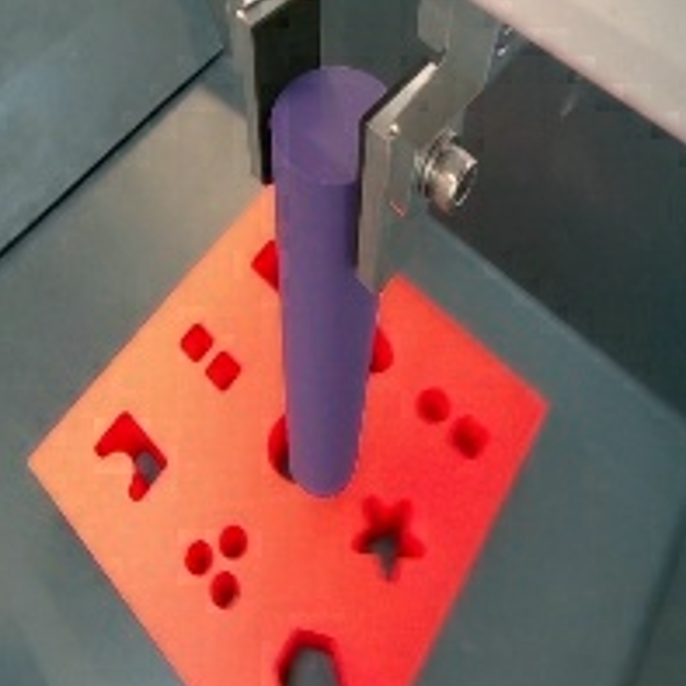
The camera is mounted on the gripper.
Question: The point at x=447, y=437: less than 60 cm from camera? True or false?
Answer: True

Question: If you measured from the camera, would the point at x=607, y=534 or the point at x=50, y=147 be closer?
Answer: The point at x=607, y=534

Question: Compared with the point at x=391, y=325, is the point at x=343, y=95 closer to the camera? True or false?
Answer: True

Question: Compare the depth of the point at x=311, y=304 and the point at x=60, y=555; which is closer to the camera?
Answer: The point at x=311, y=304

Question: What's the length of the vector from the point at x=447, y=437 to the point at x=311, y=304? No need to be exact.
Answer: 20 cm

